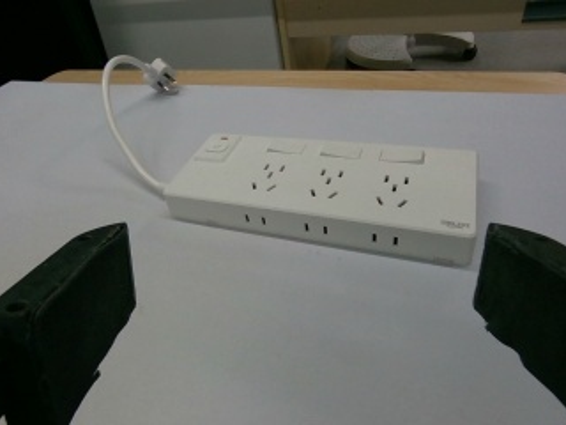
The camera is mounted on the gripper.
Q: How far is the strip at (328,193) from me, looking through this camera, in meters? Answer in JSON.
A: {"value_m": 0.256}
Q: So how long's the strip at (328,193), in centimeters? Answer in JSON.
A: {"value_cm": 21.2}
